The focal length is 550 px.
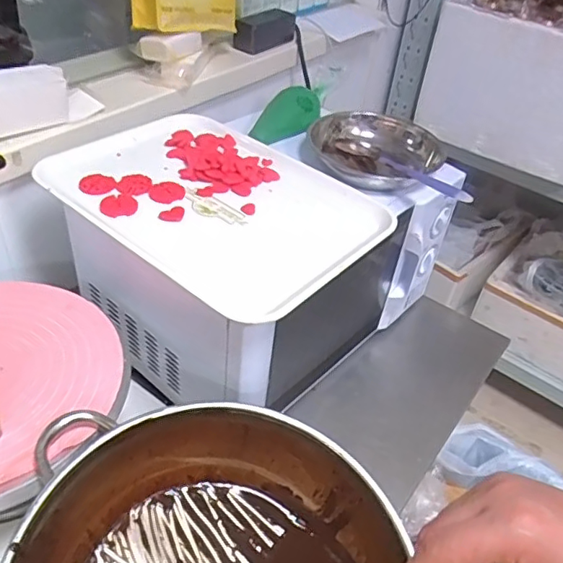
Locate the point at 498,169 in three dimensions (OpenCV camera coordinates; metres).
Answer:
(0.546, -0.281, 1.395)

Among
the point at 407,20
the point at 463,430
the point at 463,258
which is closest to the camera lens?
the point at 463,430

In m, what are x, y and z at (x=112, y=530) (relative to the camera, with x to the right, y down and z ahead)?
(-0.167, 0.246, 0.548)

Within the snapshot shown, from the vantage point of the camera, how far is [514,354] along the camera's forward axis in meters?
1.718

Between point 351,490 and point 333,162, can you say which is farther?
point 333,162

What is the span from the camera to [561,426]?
1.744m

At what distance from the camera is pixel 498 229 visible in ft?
5.668

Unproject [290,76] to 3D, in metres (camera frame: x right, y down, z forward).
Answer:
(0.017, -0.396, 1.071)

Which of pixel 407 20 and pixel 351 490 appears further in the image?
pixel 407 20

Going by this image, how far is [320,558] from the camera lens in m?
0.576

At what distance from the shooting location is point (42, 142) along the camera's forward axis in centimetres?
70.4

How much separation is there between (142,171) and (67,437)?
13.42 inches

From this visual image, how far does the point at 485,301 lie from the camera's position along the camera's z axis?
1.685 metres

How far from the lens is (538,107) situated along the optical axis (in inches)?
47.10

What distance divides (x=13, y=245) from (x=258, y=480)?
47.6 centimetres

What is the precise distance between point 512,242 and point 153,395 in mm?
1372

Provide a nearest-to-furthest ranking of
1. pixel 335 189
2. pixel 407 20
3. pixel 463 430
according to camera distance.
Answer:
pixel 335 189
pixel 463 430
pixel 407 20

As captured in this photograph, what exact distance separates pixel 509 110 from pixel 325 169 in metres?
0.719

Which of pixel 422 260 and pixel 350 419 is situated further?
pixel 422 260

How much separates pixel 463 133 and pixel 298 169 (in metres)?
0.775

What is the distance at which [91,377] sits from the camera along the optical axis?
580mm

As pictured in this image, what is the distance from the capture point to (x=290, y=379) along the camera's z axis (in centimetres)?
73.1

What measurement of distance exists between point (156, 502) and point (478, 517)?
37.9cm
